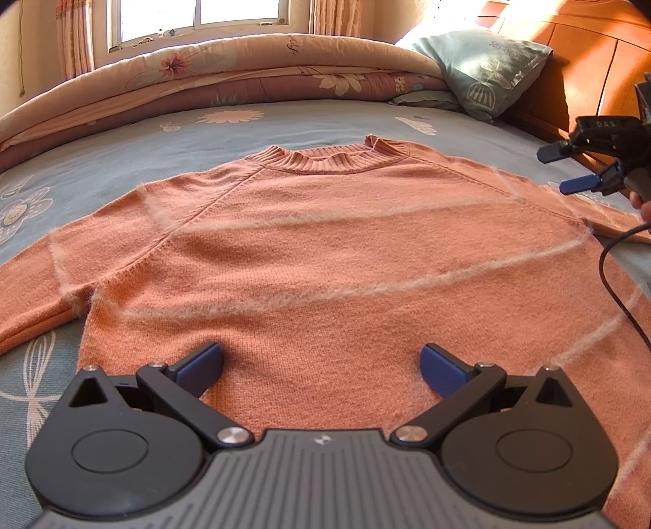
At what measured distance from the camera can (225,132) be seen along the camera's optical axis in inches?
18.58

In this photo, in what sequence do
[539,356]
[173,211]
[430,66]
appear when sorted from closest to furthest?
[539,356] < [173,211] < [430,66]

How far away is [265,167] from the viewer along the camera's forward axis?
32.2cm

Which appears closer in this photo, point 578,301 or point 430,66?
point 578,301

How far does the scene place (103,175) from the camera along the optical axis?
0.341 m

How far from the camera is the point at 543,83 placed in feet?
2.044

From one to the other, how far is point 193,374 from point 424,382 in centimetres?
10.5

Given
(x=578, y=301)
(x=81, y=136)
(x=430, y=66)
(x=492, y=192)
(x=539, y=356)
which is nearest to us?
(x=539, y=356)

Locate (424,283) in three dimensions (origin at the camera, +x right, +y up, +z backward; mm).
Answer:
(66, -6, -189)

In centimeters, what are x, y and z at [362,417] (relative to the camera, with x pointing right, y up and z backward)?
(1.7, -6.2, -12.1)

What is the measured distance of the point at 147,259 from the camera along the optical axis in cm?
19.3

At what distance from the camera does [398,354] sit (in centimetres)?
14.8

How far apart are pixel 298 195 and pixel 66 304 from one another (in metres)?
0.217

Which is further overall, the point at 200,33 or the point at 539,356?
the point at 200,33

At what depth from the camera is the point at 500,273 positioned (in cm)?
19.6

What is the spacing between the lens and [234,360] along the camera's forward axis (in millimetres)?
143

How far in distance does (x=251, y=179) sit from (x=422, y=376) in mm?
253

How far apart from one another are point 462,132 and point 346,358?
2.027ft

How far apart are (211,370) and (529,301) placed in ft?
0.665

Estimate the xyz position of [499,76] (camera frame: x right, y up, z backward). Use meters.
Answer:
(0.535, 0.599, -0.655)

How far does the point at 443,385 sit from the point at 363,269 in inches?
3.97

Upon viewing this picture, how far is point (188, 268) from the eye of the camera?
0.196m

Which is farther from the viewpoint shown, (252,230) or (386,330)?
(252,230)
